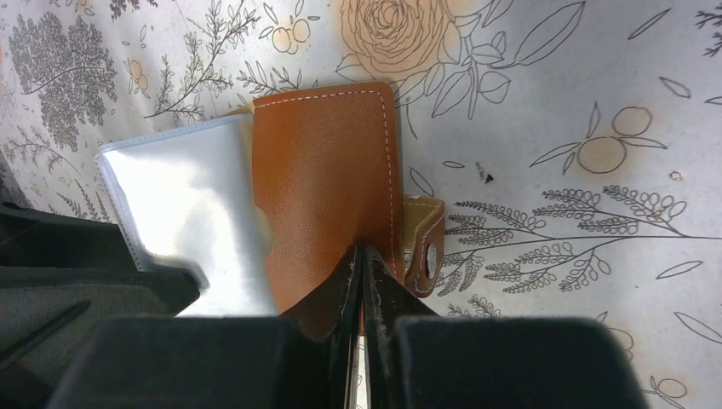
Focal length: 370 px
The spot at pixel (24, 184) or the spot at pixel (467, 189), which one's closer?

The spot at pixel (467, 189)

Tell me how far into the scene the spot at pixel (369, 250) sits, measured from the camera.

13.5 centimetres

Compute the depth of the spot at pixel (504, 78) in camera coordinates.

10.9 centimetres

Distance of the spot at pixel (686, 99) from the lens?

9.0 centimetres

What's the length of the vector from the spot at pixel (640, 22) to the spot at pixel (369, 250)?

10.1 centimetres

Where along the depth axis is the spot at pixel (640, 22), counting from the camera?

9.0 centimetres

Quick check: how far is the spot at pixel (467, 189) from the spot at pixel (504, 78)?

3.7 centimetres

